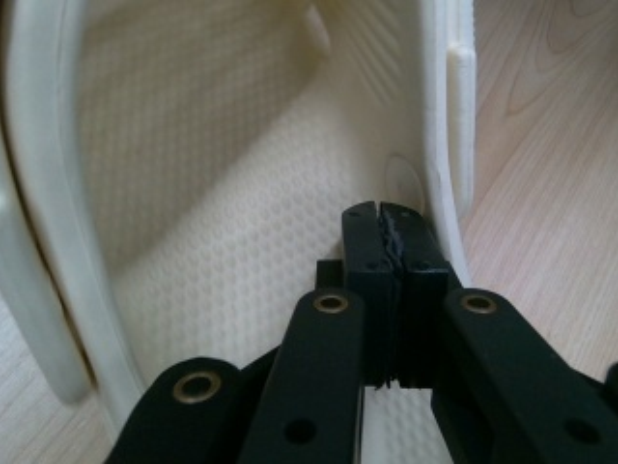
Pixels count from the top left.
which of point column 116, row 41 and point column 512, row 223 does the camera see from farther away
[1] point column 116, row 41 [2] point column 512, row 223
2
Distance from camera to the clog located at column 217, row 194 minus distance to point column 72, row 176: what is it?
[1] 5.9 cm [2] 3.7 cm [3] 9.4 cm
1
how far away is point column 580, row 45 from the camera in this shot
[1] 19.5 cm [2] 9.0 cm [3] 4.1 cm [4] 42.6 cm
1
Guess how far point column 394, row 232 is from the lens.
[1] 15.3 cm [2] 39.4 cm [3] 9.6 cm [4] 24.6 cm
3
From where this photo was taken, how far away is point column 263, row 236?
[1] 14.1 cm [2] 9.0 cm
1
How far is the clog located at column 217, row 194 away from point column 263, row 236?
[1] 1.0 cm [2] 0.5 cm [3] 4.1 cm [4] 2.1 cm
4
Estimate the camera's range to point column 485, row 337.
[1] 6.4 cm [2] 14.1 cm
1
